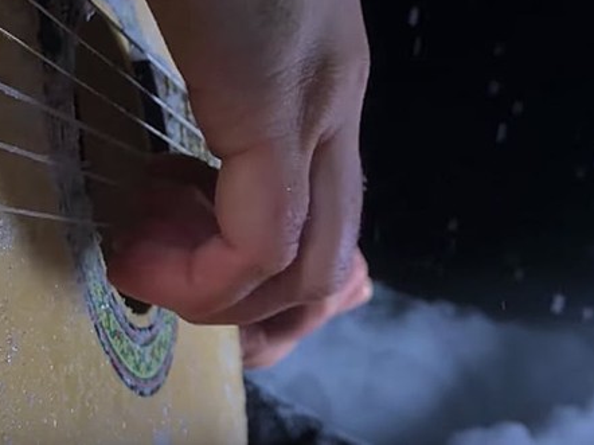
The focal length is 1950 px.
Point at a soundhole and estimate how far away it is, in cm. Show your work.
Position in the image: (112, 124)
Edge pixels: (98, 16), (131, 312)
Apparent span = √((131 - 98)² + (312 - 16)²) = 298 px
True span ≈ 8.7 cm
Depth = focal length · true span / apparent span = 1950 · 8.7 / 298 = 56.9 cm
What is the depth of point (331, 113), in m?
0.502
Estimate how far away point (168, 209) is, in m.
0.542
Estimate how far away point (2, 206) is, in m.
0.468
